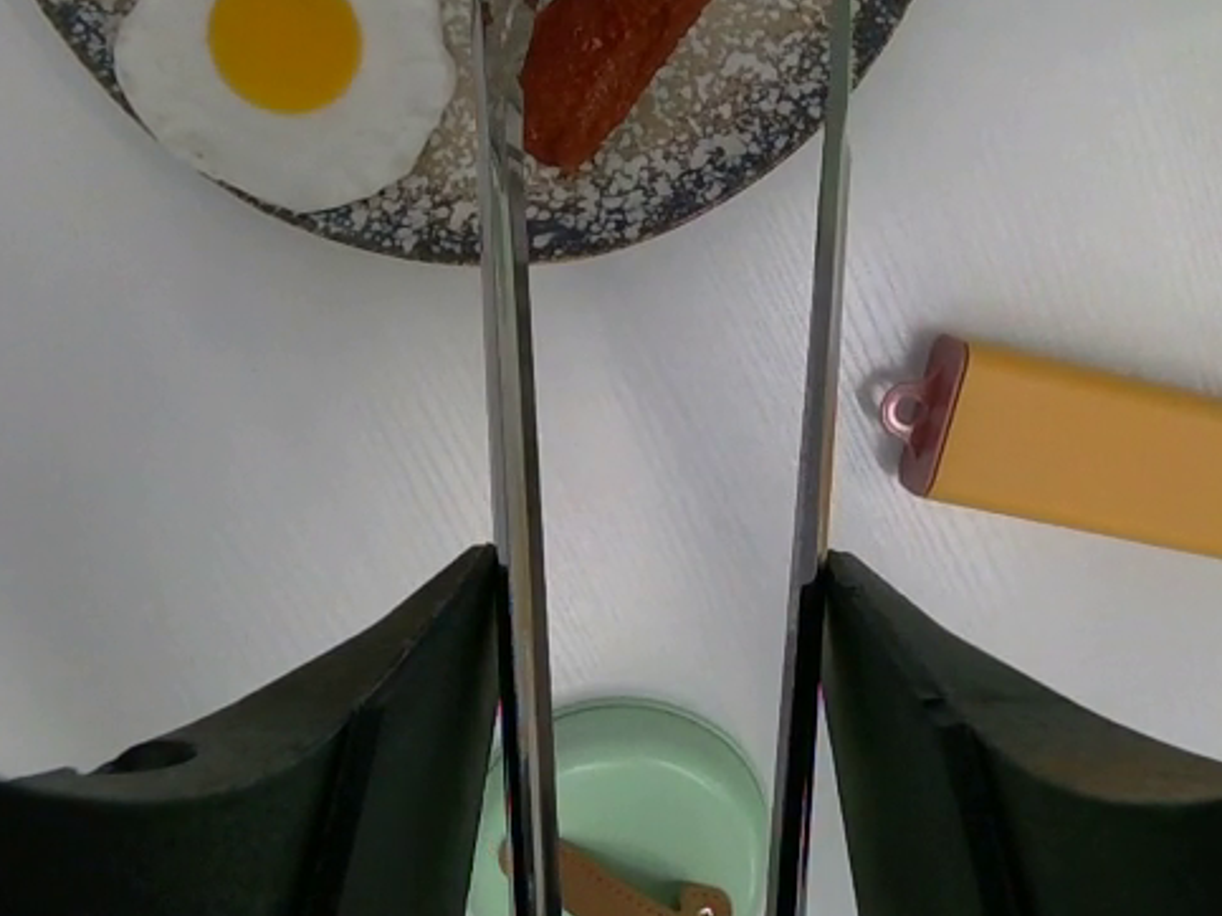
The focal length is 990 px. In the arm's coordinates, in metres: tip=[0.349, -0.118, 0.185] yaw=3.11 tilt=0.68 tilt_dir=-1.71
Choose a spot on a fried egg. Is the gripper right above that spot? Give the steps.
Fried egg: at (279, 46)
Spot straight below the gripper: (628, 399)
Gap right in the picture: about -0.096 m
Gap up in the picture: about 0.101 m
Picture right, in the arm's axes = (cos(yaw), sin(yaw)) = (cos(3.11), sin(3.11)) = (-1.000, 0.032)
Picture up, in the arm's axes = (-sin(yaw), cos(yaw)) = (-0.032, -1.000)
Move = gap right * picture right + gap up * picture up = -0.096 * (-1.000, 0.032) + 0.101 * (-0.032, -1.000) = (0.093, -0.104) m
New position = tip + move = (0.349, -0.118) + (0.093, -0.104) = (0.442, -0.222) m
Length of the move = sqrt(0.093^2 + (-0.104)^2) = 0.140 m
Lined up (within 0.02 m)? 0.140 >= 0.02, so no
